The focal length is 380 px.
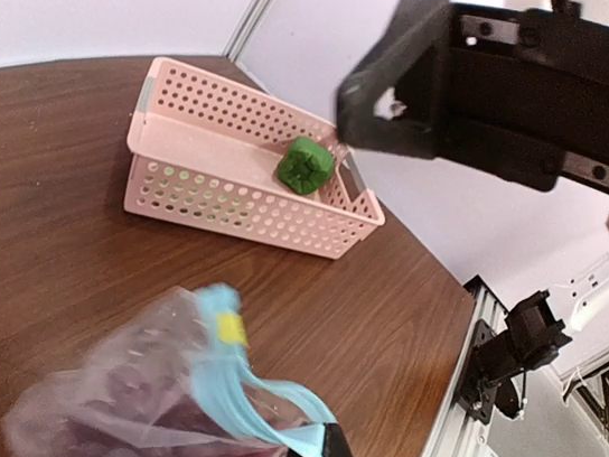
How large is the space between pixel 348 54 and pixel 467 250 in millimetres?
439

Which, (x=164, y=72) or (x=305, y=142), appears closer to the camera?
(x=164, y=72)

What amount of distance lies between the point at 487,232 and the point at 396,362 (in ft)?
1.169

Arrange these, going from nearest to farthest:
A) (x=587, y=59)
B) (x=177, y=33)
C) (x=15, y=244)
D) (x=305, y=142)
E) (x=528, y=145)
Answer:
(x=587, y=59)
(x=528, y=145)
(x=15, y=244)
(x=305, y=142)
(x=177, y=33)

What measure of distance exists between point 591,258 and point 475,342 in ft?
0.953

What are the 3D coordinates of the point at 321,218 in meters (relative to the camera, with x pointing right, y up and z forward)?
(0.019, 0.010, 0.409)

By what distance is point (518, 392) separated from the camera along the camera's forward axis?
49.3cm

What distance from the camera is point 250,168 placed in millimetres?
511

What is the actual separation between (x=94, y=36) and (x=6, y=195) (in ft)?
1.167

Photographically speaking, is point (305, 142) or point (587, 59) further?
point (305, 142)

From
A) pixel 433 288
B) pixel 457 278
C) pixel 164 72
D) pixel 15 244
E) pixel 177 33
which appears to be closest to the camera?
pixel 15 244

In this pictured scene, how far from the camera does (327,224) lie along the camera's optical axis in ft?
1.369

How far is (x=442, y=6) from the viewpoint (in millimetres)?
106

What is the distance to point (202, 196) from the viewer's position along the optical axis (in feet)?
1.152

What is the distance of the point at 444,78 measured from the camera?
0.435 feet

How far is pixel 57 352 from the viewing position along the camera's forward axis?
230 millimetres

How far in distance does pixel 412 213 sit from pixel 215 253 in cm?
44.0

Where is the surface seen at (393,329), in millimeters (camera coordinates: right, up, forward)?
(112, -127, 452)

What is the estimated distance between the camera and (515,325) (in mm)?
434

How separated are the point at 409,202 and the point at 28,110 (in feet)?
2.095

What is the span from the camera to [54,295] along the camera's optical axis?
256 millimetres

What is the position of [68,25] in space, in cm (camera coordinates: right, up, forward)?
(-35.7, 31.0, 44.0)

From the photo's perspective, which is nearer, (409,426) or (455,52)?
(455,52)
